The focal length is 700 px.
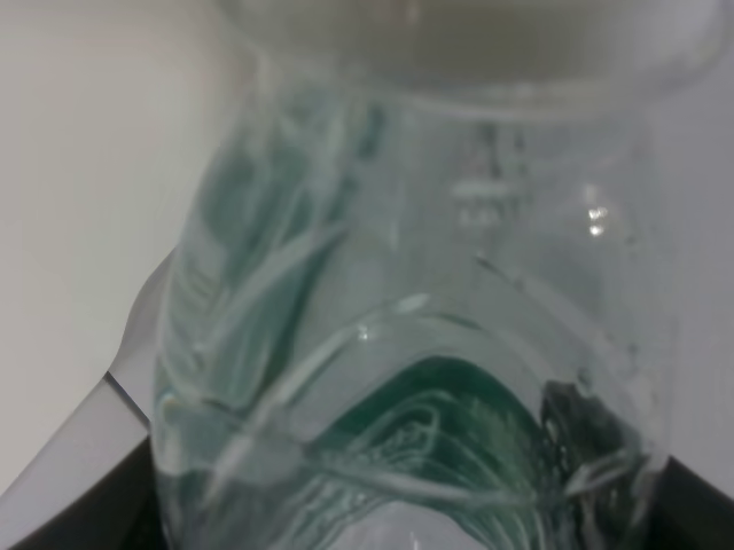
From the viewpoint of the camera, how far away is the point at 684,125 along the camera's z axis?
27.6 cm

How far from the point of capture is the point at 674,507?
0.091 metres

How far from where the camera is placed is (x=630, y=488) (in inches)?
4.14

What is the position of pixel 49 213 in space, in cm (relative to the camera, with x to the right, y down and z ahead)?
(-9.4, -1.8, 20.7)

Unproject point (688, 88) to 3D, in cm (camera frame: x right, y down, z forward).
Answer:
(12.3, -7.2, 27.3)

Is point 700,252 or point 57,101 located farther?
point 700,252

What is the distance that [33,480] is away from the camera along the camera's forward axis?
29.0cm

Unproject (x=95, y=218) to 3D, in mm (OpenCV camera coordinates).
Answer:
(-86, -18, 221)

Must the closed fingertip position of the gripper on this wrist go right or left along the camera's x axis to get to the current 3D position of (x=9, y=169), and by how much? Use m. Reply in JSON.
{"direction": "left", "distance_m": 0.098}

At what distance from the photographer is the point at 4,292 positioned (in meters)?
0.212

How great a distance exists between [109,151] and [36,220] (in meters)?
0.029

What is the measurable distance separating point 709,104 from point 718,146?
1.6 centimetres

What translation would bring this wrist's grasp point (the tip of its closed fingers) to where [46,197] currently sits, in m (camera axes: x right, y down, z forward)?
(-0.095, -0.052, 0.082)

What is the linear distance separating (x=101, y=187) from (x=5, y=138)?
3.7 centimetres

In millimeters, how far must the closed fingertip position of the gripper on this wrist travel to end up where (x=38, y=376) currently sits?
174

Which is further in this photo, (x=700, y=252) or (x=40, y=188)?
(x=700, y=252)

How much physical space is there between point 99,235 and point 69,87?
5.4 centimetres

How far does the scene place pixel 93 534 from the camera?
0.275ft

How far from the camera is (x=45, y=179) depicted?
7.80 inches

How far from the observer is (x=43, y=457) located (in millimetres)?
281

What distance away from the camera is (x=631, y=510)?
0.104 metres
